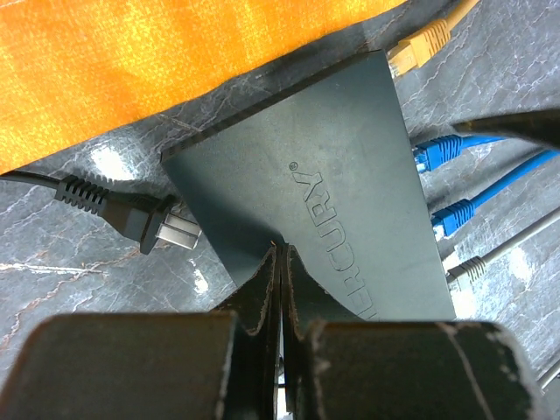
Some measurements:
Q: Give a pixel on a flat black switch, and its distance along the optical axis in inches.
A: (324,184), 6 inches
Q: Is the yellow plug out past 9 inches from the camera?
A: no
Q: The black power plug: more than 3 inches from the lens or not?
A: yes
